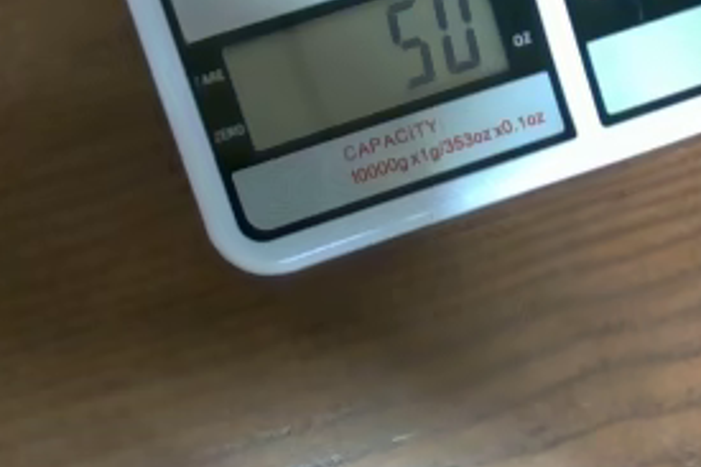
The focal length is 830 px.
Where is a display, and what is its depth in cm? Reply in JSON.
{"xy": [406, 47], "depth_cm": 15.4}
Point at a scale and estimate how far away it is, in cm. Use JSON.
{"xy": [457, 14], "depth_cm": 15.5}
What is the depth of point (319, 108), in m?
0.15
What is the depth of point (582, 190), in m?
0.17
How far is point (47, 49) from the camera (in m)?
0.16
